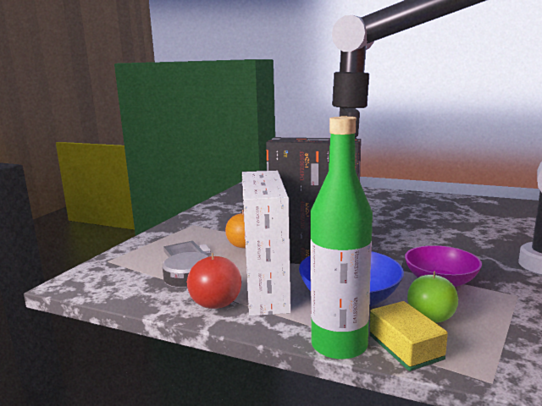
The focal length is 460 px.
**Has the bowl at (444, 263) got more than 30 cm of space between it and the camera?**
yes

**Find the depth of the bottle at (340, 252). Use a full sentence.**
In camera coordinates, the bottle at (340, 252) has a depth of 53.9 cm.

**Please compare the box at (267, 243) and the sponge at (408, 335) and say which is nearer to the camera. Use a full sentence.**
Comparing the box at (267, 243) and the sponge at (408, 335), the smaller distance from the camera belongs to the sponge.

